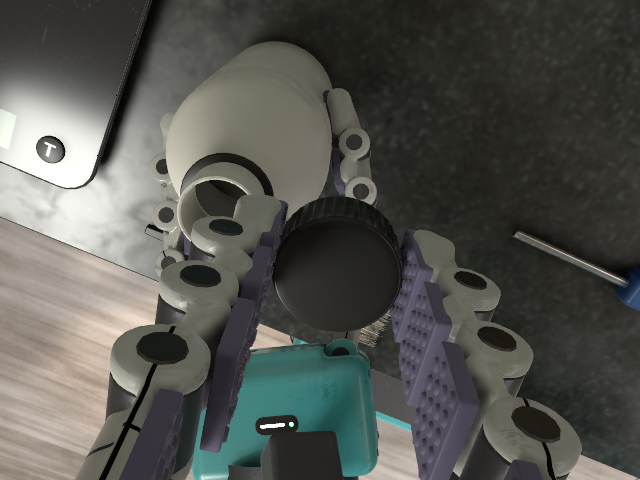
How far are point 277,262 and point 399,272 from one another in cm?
3.1

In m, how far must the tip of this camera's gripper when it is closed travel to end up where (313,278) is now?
0.008

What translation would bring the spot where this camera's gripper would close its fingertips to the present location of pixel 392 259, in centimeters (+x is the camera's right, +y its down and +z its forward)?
(1.4, -0.6, 0.2)

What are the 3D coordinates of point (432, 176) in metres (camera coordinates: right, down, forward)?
(0.075, -0.042, 0.399)

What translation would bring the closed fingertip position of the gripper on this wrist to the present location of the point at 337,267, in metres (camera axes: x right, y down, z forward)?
(0.000, -0.004, 0.003)

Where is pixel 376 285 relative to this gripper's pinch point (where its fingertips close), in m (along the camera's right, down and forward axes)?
(0.010, 0.001, 0.005)

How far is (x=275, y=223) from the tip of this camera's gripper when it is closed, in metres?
0.022

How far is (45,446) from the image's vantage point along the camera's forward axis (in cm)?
167.6

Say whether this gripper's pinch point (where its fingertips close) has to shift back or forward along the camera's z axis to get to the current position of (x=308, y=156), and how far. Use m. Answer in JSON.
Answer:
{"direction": "forward", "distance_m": 0.094}

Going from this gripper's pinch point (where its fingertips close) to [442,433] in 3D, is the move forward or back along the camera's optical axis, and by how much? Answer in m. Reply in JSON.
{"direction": "back", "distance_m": 0.046}

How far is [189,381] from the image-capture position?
88mm

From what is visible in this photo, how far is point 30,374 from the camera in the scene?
1575 millimetres

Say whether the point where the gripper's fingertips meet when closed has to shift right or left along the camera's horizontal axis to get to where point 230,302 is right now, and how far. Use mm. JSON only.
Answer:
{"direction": "left", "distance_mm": 21}

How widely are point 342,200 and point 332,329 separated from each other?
1.36 inches

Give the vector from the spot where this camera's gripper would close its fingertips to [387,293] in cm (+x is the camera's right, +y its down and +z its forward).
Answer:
(1.3, 0.3, 0.6)

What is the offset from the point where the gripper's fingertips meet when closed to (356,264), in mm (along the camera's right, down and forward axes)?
(5, -5, 3)

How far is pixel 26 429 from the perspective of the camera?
5.424ft

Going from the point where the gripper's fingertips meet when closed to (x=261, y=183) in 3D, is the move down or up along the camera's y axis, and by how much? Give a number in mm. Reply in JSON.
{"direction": "up", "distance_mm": 31}

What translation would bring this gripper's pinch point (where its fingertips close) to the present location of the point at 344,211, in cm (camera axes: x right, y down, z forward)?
(0.2, -1.8, 0.1)

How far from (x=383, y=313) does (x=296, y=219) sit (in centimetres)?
3.4
